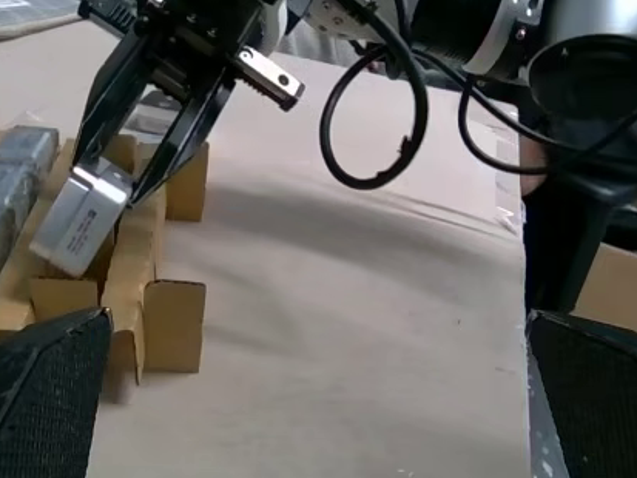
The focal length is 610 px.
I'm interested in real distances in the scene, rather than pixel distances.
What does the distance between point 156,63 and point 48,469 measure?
0.731ft

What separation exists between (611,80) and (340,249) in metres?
0.17

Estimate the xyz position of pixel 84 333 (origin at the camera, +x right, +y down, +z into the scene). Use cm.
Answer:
(-3.3, 1.4, 8.3)

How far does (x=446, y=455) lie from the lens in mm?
252

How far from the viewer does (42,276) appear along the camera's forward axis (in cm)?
23.0

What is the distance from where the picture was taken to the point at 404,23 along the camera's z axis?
0.32m

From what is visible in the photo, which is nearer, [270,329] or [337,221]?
[270,329]

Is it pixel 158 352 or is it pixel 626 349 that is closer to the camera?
pixel 626 349

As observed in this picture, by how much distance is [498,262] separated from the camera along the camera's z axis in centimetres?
40.2

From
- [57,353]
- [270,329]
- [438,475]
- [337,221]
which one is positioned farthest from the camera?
[337,221]

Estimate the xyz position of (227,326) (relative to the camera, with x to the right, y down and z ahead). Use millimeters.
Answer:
(-45, 44, 296)

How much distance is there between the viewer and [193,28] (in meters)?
0.25

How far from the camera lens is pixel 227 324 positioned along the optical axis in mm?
297

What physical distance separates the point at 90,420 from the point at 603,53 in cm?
30.7

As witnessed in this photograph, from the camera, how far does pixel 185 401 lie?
249mm

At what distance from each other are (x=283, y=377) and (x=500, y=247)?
21.0 centimetres

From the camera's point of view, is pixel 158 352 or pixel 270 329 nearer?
pixel 158 352

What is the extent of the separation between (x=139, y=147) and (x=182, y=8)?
0.13 meters

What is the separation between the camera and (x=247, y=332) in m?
0.29

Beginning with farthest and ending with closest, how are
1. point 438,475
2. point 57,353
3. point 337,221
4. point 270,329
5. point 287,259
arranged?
point 337,221, point 287,259, point 270,329, point 438,475, point 57,353

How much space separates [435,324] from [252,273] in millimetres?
104

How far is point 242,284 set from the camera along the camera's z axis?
12.94 inches

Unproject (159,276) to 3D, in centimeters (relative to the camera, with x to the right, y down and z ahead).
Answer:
(-8.6, 2.1, 32.1)
